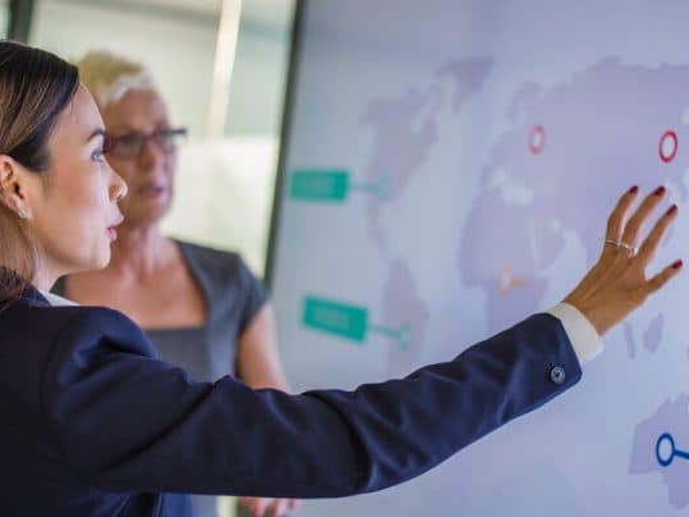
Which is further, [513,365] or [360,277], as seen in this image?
[360,277]

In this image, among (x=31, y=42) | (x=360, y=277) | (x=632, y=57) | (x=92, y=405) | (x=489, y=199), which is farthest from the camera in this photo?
(x=31, y=42)

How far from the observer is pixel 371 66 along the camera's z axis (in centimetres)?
224

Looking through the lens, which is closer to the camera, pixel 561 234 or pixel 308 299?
pixel 561 234

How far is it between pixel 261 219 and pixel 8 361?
77.9 inches

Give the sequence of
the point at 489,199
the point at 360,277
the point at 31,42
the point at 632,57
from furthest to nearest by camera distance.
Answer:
the point at 31,42
the point at 360,277
the point at 489,199
the point at 632,57

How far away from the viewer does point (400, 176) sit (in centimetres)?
208

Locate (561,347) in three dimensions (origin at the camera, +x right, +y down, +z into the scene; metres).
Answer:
(0.25, 0.10, 1.11)

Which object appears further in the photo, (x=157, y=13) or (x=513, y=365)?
(x=157, y=13)

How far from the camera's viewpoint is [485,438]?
178 cm

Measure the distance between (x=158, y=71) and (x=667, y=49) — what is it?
2.17 m

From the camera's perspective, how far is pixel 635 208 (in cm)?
150

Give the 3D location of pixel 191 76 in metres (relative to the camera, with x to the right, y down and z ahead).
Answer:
(-0.52, -0.62, 3.31)

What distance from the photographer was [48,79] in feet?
3.99

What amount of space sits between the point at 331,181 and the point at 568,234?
2.75 ft

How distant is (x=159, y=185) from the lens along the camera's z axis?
6.60 feet

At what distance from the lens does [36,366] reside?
3.47ft

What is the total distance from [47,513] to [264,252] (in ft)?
5.29

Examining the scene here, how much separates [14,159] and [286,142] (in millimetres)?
1427

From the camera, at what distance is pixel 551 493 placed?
1627mm

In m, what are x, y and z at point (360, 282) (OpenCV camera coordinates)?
(0.04, 0.05, 2.19)

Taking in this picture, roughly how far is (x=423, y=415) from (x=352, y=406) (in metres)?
0.08

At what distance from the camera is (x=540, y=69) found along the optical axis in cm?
172
